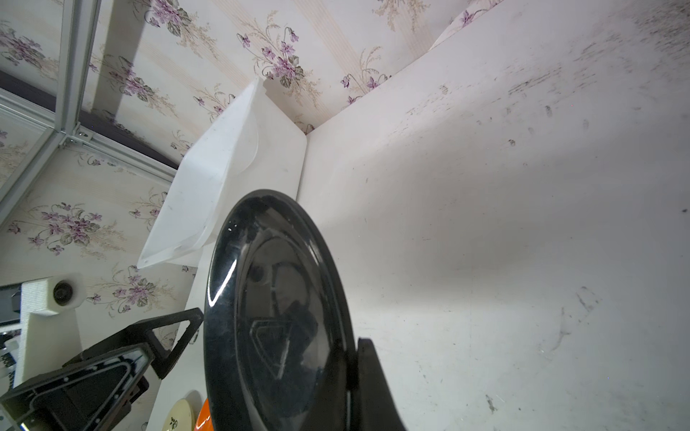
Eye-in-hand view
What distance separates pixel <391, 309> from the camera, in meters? 0.265
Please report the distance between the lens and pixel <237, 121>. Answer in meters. 0.539
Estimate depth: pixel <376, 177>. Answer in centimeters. 35.6
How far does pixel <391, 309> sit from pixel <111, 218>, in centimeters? 78.6
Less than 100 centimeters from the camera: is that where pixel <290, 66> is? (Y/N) Y
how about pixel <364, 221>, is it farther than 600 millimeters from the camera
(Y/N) N
